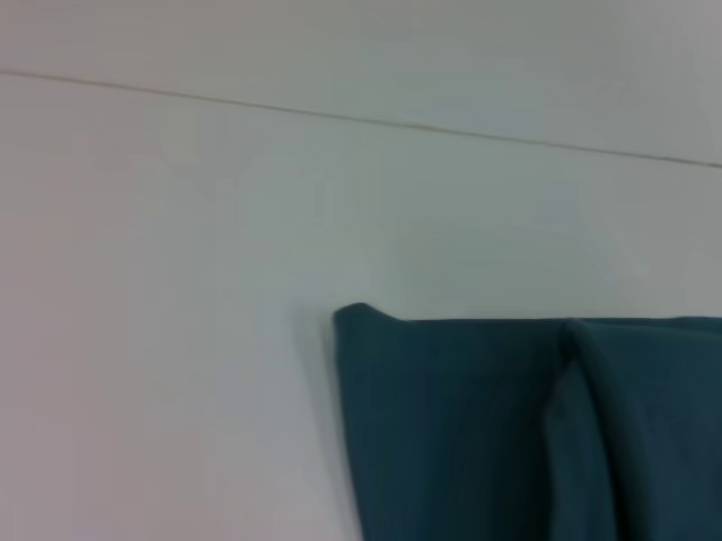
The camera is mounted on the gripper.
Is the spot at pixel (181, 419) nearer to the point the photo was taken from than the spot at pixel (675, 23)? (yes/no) yes
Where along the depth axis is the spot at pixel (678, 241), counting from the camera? ~33.0 centimeters
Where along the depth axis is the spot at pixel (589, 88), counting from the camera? ~39.6 centimeters
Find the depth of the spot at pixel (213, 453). ~20.4 centimeters
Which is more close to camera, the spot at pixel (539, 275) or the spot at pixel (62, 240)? the spot at pixel (62, 240)
